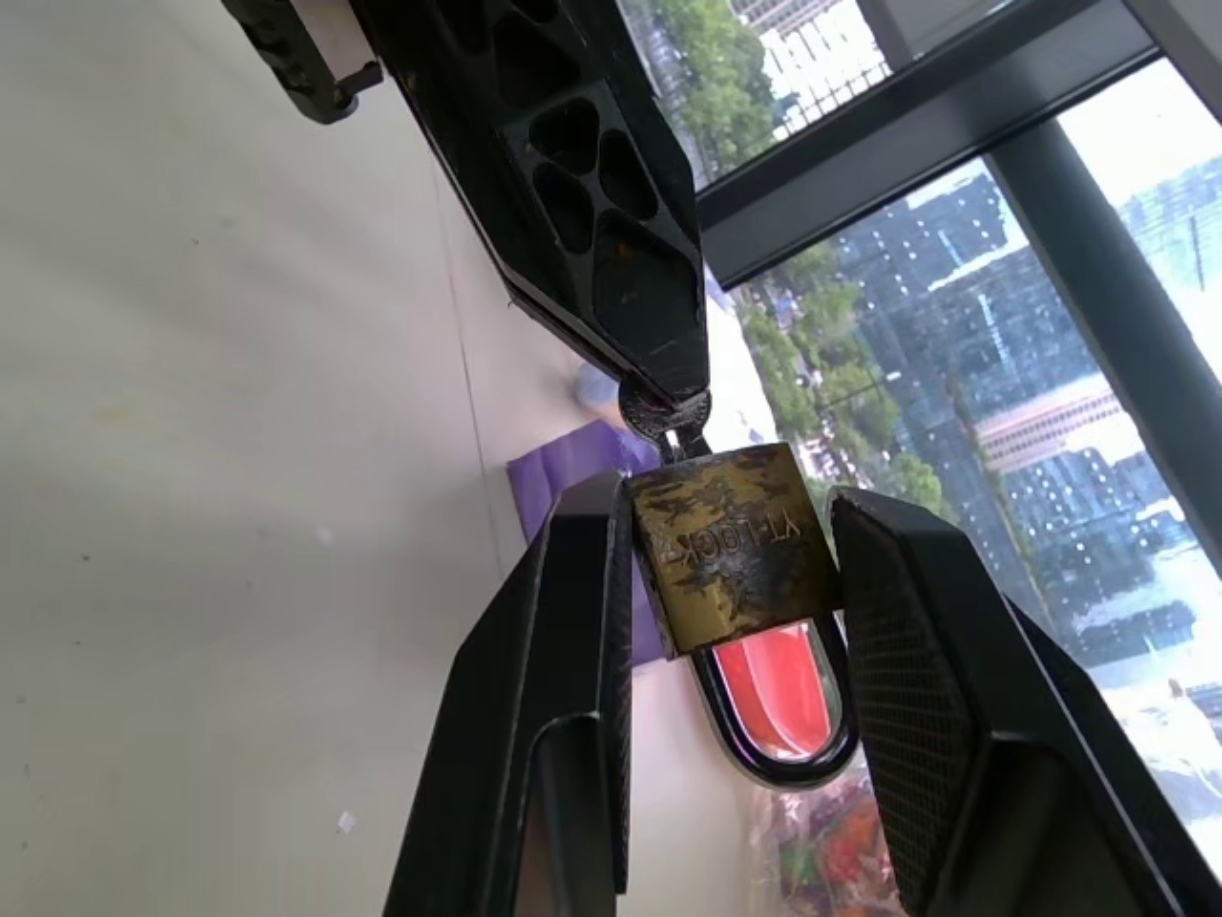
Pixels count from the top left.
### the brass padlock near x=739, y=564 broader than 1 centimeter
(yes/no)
yes

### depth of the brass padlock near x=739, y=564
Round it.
about 10 centimeters

